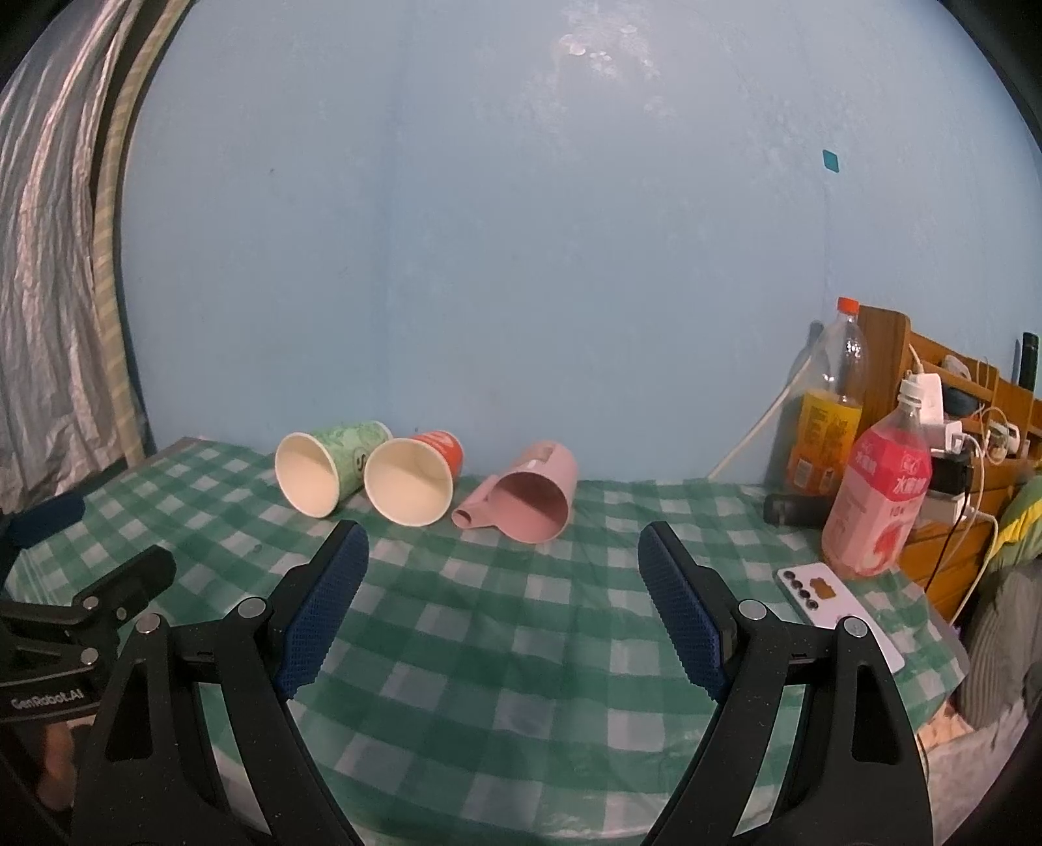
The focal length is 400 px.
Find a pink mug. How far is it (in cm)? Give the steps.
Position in the image: (526, 504)
Endpoints: (503, 474), (550, 539)
Size in pixels = √((550 − 503)² + (539 − 474)²) = 80 px
True size ≈ 7.6 cm
Distance from the camera = focal length × true size / size in pixels = 400 × 7.6 / 80 = 38.0 cm
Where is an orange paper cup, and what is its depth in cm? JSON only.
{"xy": [410, 474], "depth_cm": 40.3}
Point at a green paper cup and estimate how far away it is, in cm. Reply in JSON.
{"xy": [342, 456], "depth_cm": 36.0}
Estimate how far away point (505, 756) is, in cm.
15.9
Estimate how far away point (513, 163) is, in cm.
37.4
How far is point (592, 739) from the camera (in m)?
0.168
